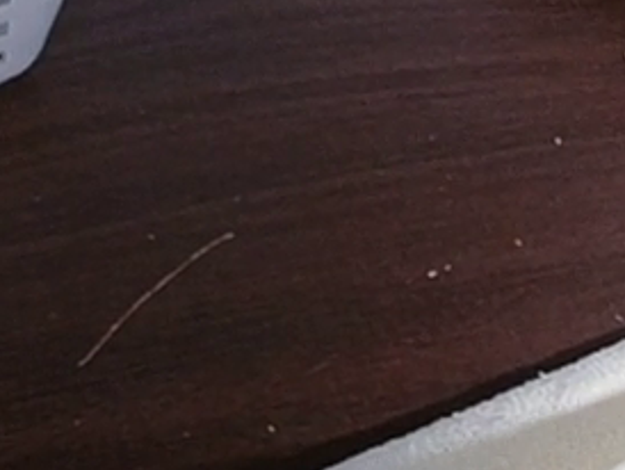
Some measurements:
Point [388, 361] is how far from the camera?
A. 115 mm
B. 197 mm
B
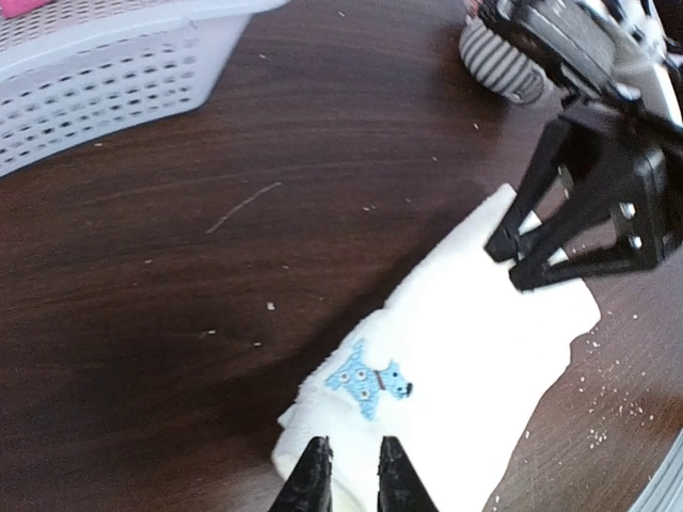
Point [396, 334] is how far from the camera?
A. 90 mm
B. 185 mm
B
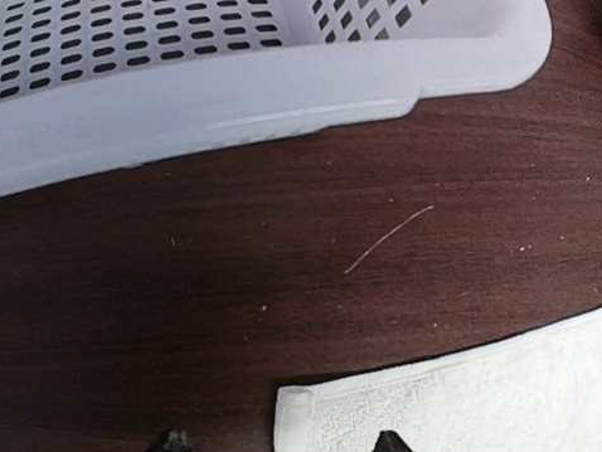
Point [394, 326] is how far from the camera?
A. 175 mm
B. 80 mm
A
